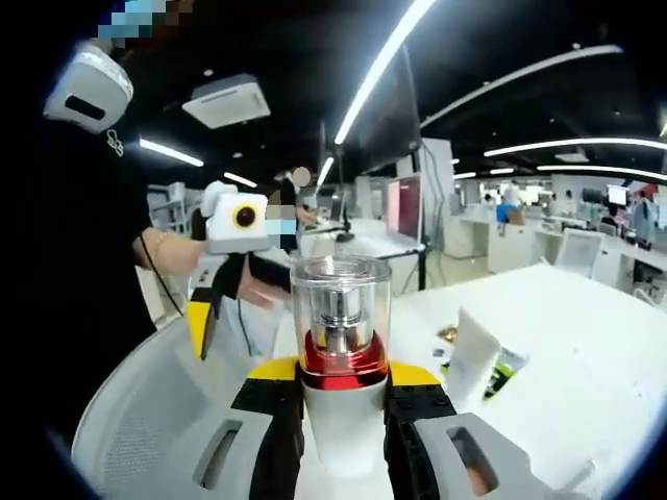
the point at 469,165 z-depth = 4787 mm
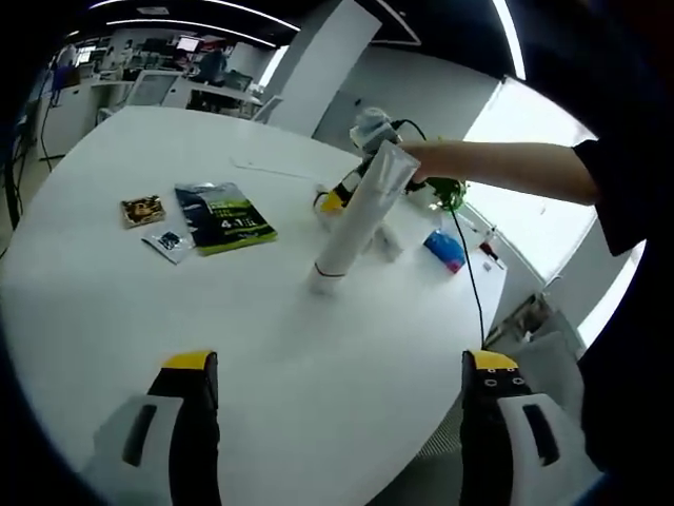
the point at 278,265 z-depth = 271 mm
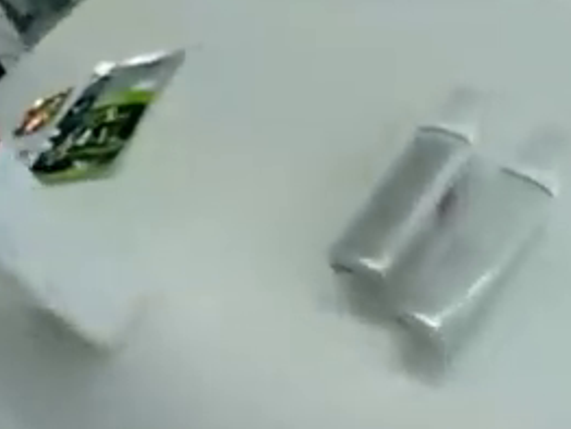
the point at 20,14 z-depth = 3564 mm
